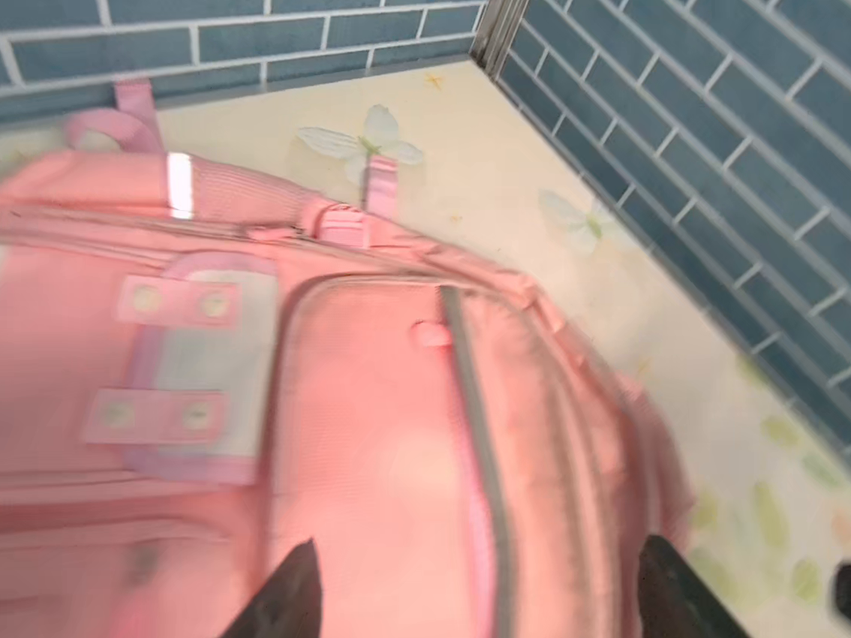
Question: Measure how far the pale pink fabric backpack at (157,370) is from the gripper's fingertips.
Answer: 8.8 in

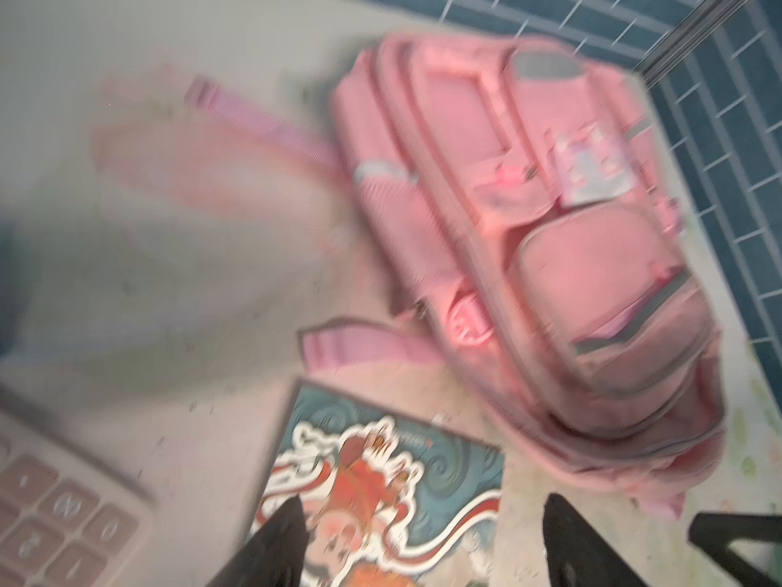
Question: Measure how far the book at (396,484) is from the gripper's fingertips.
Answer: 6.0 in

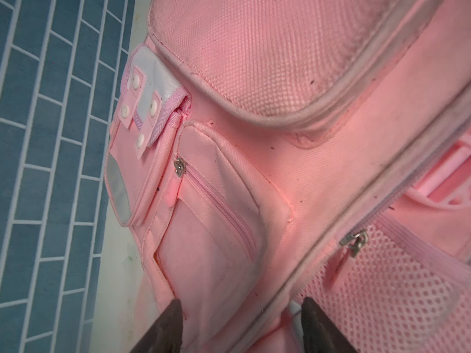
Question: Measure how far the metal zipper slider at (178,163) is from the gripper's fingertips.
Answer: 4.9 in

